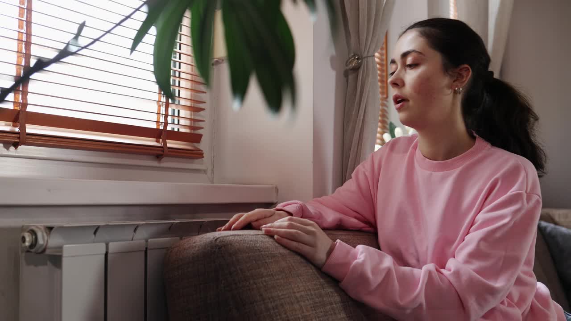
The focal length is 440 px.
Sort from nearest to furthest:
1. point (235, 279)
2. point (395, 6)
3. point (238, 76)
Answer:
1. point (238, 76)
2. point (235, 279)
3. point (395, 6)

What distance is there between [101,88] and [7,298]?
0.54 metres

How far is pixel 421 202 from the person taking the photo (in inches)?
44.5

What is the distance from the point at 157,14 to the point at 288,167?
1.37 meters

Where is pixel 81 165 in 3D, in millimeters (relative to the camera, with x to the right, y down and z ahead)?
(-593, 15, 1279)

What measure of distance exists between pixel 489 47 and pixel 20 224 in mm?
2238

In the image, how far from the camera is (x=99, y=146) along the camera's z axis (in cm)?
127

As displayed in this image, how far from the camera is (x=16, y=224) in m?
1.03

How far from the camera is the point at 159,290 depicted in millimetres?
1028

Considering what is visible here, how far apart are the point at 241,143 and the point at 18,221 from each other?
796mm

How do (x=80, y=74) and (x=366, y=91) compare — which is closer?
(x=80, y=74)

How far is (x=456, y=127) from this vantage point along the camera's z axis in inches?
45.2

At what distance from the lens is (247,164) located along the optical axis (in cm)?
167

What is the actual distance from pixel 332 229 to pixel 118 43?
0.73 m

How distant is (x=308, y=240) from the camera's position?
0.85 meters

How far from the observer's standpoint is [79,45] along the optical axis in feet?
0.73

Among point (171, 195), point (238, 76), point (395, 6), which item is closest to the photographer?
point (238, 76)

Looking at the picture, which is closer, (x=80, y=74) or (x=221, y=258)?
(x=221, y=258)

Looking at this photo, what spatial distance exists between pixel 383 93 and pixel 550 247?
1176 millimetres

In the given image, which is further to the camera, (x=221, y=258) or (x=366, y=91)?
(x=366, y=91)

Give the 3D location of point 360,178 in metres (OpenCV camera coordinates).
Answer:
(0.22, 0.05, 1.28)

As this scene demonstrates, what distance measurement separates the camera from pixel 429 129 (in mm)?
1135

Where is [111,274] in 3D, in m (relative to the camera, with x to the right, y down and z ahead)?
(-0.37, 0.24, 0.94)
